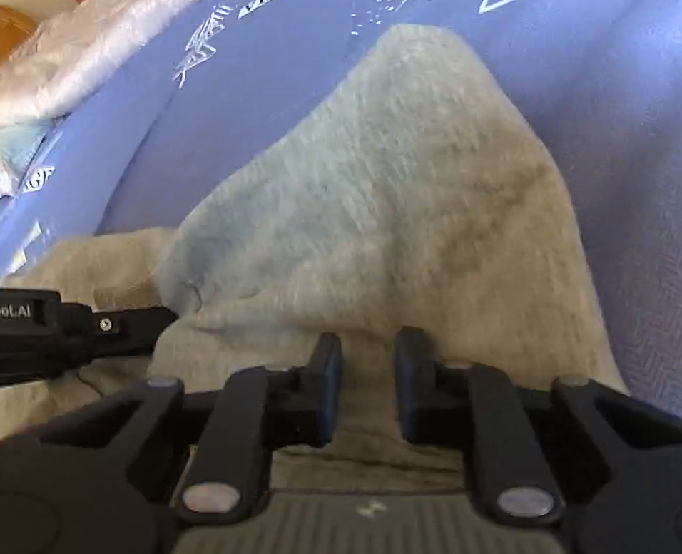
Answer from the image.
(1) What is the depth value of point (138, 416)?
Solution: 7.7 centimetres
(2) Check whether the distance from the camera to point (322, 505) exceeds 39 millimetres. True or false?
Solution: true
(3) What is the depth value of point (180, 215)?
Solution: 31.5 centimetres
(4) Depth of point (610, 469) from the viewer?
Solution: 6.0 centimetres
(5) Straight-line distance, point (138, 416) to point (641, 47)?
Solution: 19.2 centimetres
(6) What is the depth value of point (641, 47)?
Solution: 15.7 centimetres
